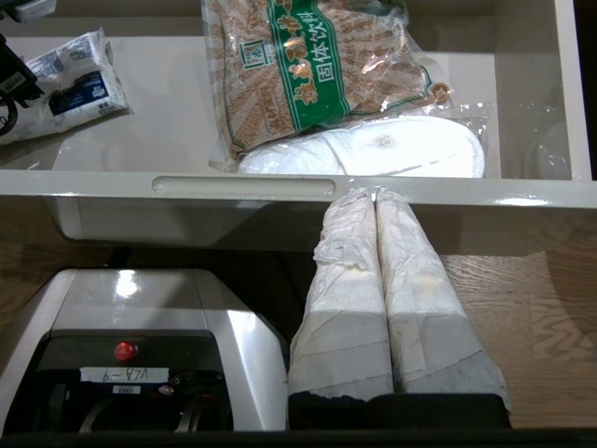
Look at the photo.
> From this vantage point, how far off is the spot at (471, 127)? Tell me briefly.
It's roughly 37.9 cm from the lens.
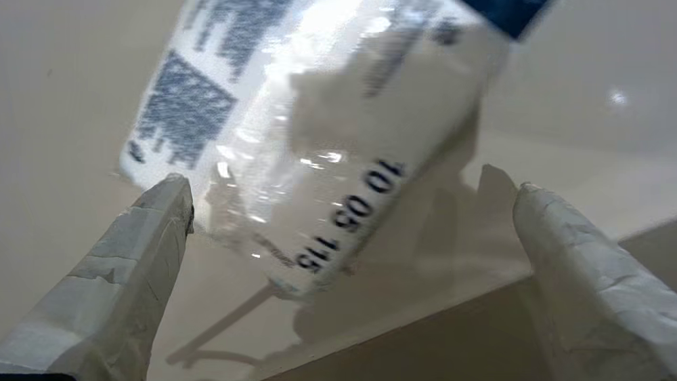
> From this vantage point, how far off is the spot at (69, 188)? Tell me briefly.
It's roughly 21.6 cm from the lens.
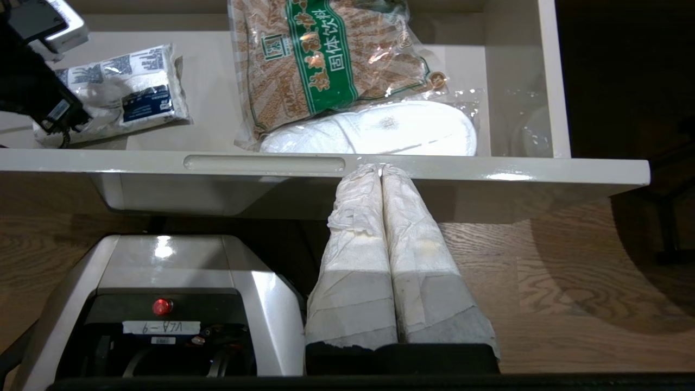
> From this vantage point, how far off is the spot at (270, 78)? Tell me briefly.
It's roughly 38.6 cm from the lens.
